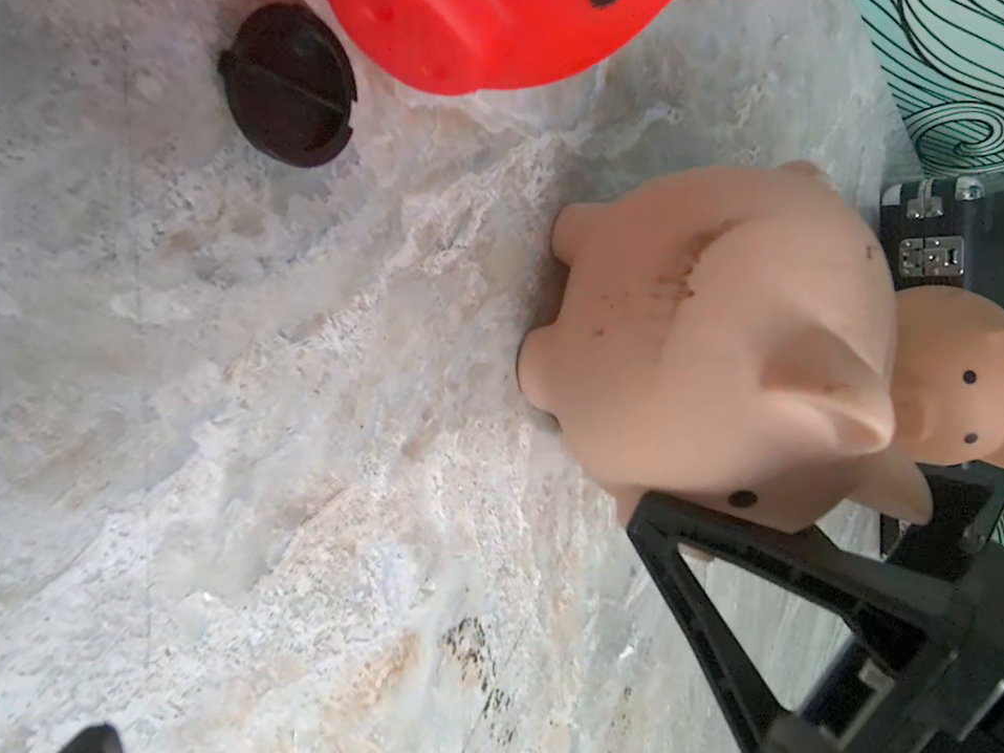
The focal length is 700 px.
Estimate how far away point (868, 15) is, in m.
0.56
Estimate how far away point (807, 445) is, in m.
0.20
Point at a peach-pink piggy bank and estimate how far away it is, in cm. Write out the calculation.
Pixel: (705, 370)
Edge pixels: (527, 340), (892, 347)
Size in pixels = sqrt((892 - 527)**2 + (347 - 340)**2) = 365 px
Real size ~ 11.1 cm
Depth = focal length * real size / size in pixels = 700 * 11.1 / 365 = 21.3 cm
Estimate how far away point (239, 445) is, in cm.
17.4
